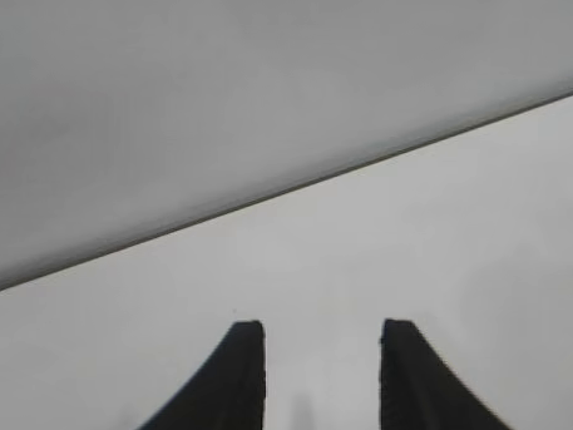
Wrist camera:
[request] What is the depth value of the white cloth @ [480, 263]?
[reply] 28.6 cm
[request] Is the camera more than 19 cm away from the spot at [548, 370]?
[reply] yep
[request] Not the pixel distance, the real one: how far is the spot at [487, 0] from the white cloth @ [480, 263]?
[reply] 11.4 cm
